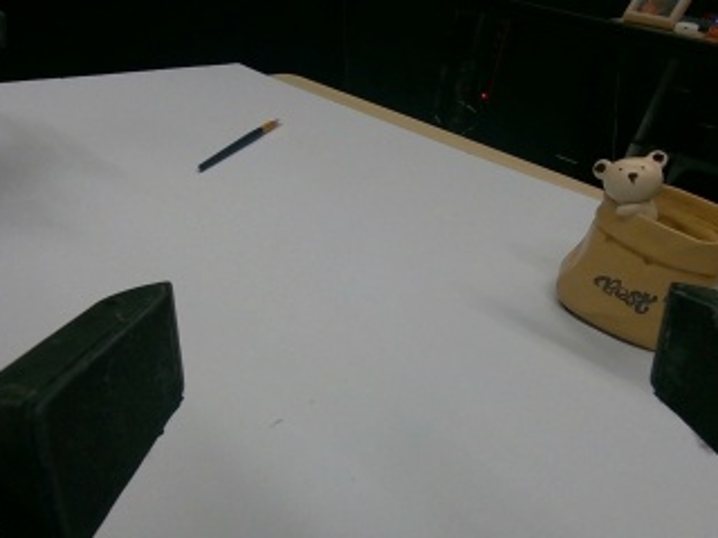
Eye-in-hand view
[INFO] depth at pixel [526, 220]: 0.41 m.
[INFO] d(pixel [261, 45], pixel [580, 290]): 1.52 m.
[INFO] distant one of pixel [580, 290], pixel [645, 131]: Pixel [645, 131].
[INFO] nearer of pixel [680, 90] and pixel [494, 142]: Pixel [680, 90].
